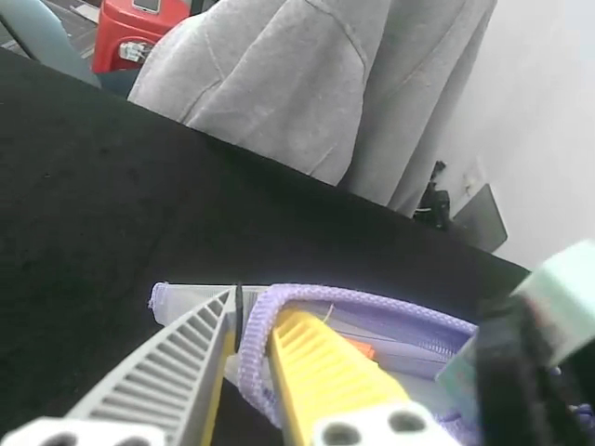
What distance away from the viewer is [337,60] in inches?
16.90

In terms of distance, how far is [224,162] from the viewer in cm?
44.5

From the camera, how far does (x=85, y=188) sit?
356 millimetres

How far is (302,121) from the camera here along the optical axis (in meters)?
0.481

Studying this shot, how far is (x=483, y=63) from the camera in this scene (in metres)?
1.637

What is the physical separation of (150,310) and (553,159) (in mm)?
1220

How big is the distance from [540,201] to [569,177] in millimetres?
106

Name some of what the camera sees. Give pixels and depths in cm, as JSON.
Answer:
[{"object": "pouch", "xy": [390, 310], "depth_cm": 14.5}, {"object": "eraser", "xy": [559, 307], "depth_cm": 12.6}]

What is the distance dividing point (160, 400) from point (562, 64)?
1.467 metres

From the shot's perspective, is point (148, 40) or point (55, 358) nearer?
point (55, 358)

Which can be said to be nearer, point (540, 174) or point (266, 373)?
point (266, 373)

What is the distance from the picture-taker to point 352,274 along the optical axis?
39.4 centimetres

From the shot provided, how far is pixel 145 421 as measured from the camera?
78 millimetres

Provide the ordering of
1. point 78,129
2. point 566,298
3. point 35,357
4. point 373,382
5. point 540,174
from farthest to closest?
point 540,174
point 78,129
point 35,357
point 566,298
point 373,382

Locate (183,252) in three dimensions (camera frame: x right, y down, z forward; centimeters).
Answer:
(-8.5, 2.9, 34.6)

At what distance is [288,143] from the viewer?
496 mm

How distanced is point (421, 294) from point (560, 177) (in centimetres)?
95.0

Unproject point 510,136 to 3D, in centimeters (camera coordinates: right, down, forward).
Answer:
(73.0, -26.3, 137.7)
